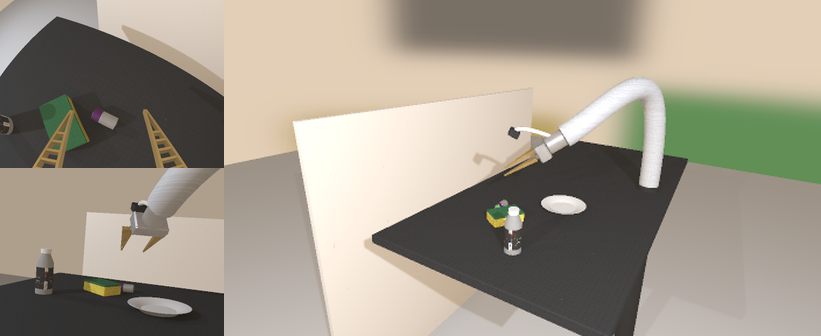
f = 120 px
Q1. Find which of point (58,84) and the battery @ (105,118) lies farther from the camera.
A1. point (58,84)

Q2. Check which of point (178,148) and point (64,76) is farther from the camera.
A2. point (64,76)

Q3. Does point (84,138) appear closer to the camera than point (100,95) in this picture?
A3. yes

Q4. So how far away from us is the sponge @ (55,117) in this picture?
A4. 0.217 metres

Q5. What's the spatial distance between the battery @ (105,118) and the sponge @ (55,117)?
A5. 0.097 metres

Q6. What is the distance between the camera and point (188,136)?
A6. 0.234 metres

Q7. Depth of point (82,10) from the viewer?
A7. 1.839 metres

